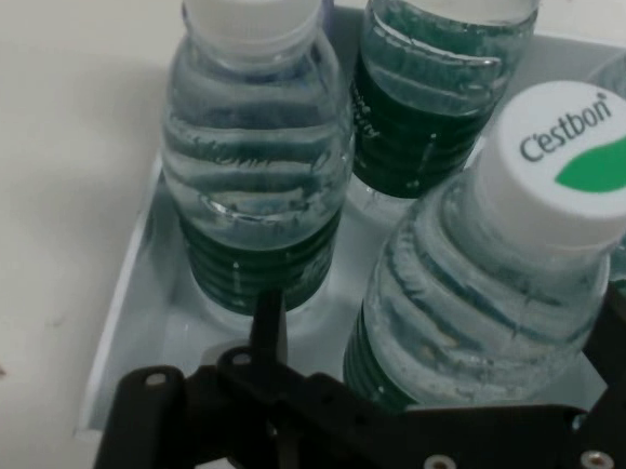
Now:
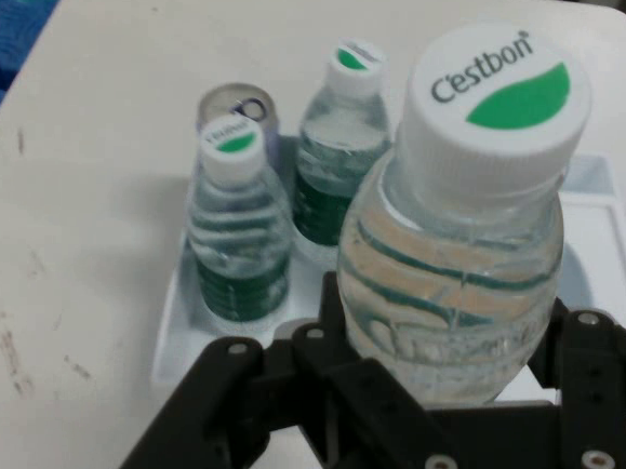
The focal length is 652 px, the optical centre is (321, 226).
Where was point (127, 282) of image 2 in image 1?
[79, 226]
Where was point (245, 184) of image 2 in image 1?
[274, 65]
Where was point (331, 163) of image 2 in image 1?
[430, 51]
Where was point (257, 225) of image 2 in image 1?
[294, 155]
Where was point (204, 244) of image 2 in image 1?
[187, 183]
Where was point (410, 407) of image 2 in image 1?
on the gripper
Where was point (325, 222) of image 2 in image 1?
[399, 157]
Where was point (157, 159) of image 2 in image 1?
[142, 43]
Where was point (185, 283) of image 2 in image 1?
[161, 240]
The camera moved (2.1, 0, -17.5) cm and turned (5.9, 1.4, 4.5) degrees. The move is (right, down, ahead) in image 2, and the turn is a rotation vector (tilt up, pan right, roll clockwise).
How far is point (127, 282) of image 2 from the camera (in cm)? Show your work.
Same point in image 1: (79, 226)
Lens distortion: small
With the camera's turn undone = (79, 226) rotated by (-5.9, -1.4, -4.5) degrees = (62, 314)
Shift in x = 62 - 127 = -65 px
Pixels from centre = 62 - 321 = -259 px
Depth = (focal length * move right - pixels from centre * move ahead) / shift = (652 * 2.1 - (-259) * (-17.5)) / (-65) = (1369.2 - 4532.5) / (-65) = -3163.3 / (-65) = 48.7 cm
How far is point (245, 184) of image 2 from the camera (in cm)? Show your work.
Same point in image 1: (274, 65)
Lens distortion: small
With the camera's turn undone = (274, 65) rotated by (-5.9, -1.4, -4.5) degrees = (249, 139)
Shift in y = 139 - 184 = -45 px
Pixels from centre = 139 - 226 = -87 px
Depth = (focal length * move down - pixels from centre * move ahead) / shift = (652 * 0 - (-87) * (-17.5)) / (-45) = (0 - 1522.5) / (-45) = -1522.5 / (-45) = 33.8 cm
